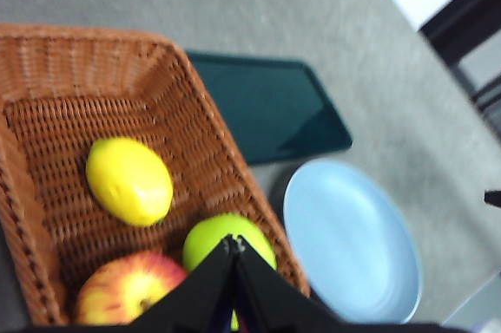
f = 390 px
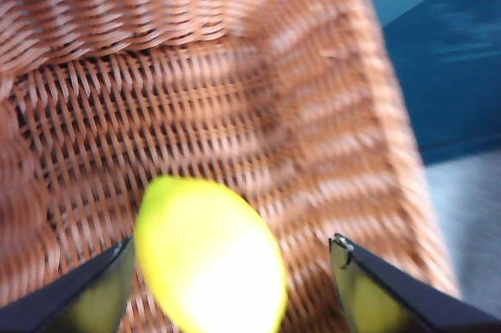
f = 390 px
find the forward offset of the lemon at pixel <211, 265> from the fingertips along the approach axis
It's 0.6 inches.

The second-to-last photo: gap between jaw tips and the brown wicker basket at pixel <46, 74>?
About 11.2 inches.

